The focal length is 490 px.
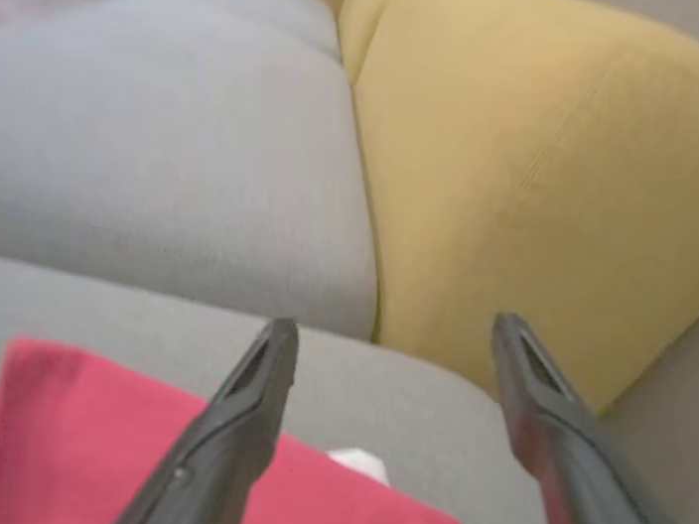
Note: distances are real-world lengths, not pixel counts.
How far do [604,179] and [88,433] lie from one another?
403 mm

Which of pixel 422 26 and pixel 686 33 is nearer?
pixel 686 33

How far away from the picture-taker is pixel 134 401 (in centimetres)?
19.7

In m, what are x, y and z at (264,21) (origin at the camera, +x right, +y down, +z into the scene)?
(-0.223, -0.640, 1.358)

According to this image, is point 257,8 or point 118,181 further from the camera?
point 257,8

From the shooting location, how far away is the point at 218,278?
19.09 inches

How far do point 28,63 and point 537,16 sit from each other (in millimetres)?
590

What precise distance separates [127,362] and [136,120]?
0.371m

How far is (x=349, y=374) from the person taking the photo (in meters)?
0.378

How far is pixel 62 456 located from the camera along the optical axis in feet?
0.572

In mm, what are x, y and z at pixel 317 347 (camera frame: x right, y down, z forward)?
(-26, 70, 396)

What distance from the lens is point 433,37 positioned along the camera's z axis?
0.778 m

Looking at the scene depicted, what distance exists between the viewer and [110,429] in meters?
0.187

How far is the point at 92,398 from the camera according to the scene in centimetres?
19.2

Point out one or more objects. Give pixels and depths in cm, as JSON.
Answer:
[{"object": "garment", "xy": [52, 469], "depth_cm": 17.1}]

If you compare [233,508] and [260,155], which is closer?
[233,508]

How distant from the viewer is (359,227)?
62.5cm

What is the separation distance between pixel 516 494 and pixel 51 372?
303 millimetres
